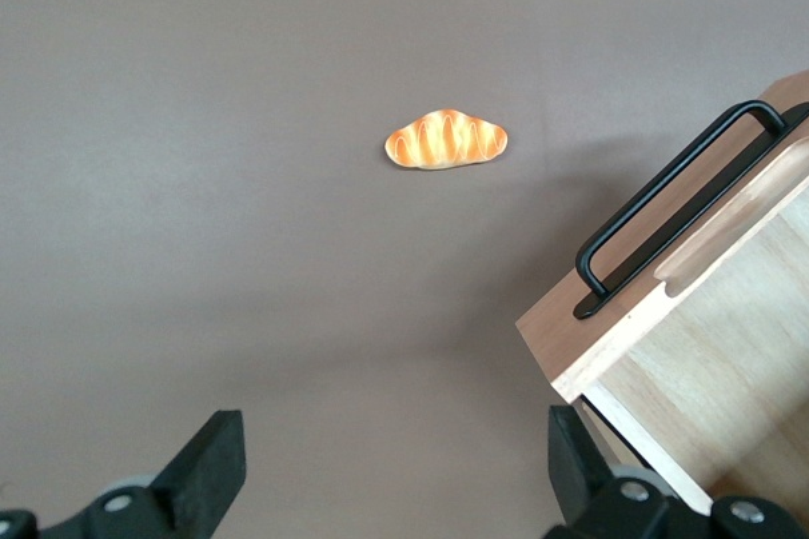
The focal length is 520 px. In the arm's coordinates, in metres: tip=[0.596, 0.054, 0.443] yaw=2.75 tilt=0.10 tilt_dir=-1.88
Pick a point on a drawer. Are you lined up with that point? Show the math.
Drawer: pixel (746, 339)
Where the gripper would land: (421, 245)
Offset right in the picture ≈ 0.255 m
Offset up in the picture ≈ -0.054 m
Picture right, in the arm's axes = (cos(yaw), sin(yaw)) = (cos(2.75), sin(2.75)) = (-0.924, 0.382)
Picture up, in the arm's axes = (-sin(yaw), cos(yaw)) = (-0.382, -0.924)
Move = offset right × picture right + offset up × picture up = 0.255 × (-0.924, 0.382) + (-0.054) × (-0.382, -0.924) = (-0.215, 0.147) m
Goal = tip + move = (0.596, 0.054) + (-0.215, 0.147) = (0.381, 0.201) m
Distance to move = √((-0.215)² + 0.147²) = 0.260 m
Lined up (within 0.02 m)? 0.260 ≥ 0.02, so no
